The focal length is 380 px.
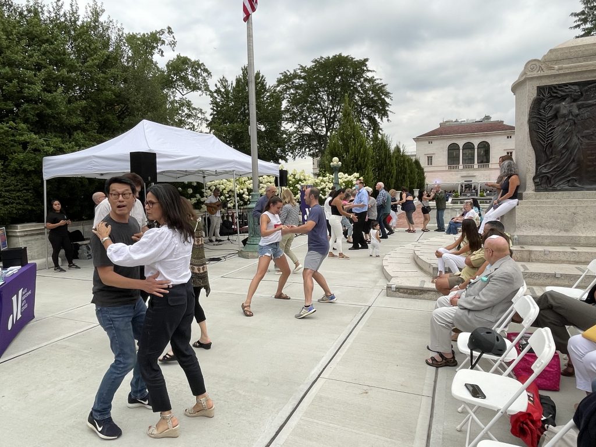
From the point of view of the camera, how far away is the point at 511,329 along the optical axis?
471 centimetres

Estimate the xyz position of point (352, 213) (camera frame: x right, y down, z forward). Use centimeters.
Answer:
(150, -26, 1055)

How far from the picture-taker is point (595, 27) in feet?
102

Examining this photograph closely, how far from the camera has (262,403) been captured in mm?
3154

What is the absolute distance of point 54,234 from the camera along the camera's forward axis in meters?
8.86

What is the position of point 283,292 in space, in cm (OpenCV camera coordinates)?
(-25, 118, 657)

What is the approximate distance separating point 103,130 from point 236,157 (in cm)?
530

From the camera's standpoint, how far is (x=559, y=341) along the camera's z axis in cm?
345

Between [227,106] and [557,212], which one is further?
[227,106]

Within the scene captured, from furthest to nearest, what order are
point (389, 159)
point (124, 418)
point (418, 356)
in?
1. point (389, 159)
2. point (418, 356)
3. point (124, 418)

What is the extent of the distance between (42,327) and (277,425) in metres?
3.94

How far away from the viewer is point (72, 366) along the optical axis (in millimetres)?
3885

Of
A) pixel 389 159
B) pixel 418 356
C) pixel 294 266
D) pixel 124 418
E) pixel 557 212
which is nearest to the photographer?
pixel 124 418

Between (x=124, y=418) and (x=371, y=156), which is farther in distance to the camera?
(x=371, y=156)

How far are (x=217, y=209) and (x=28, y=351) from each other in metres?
8.97

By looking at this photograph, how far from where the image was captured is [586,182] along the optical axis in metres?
6.98

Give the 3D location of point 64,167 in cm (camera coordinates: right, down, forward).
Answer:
(-531, -128, 871)

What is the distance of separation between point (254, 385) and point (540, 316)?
8.83ft

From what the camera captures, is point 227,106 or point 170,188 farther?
point 227,106

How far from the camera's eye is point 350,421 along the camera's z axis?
290 cm

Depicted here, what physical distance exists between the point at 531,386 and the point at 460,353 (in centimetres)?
144

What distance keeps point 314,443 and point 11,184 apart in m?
9.96

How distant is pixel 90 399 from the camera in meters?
3.26
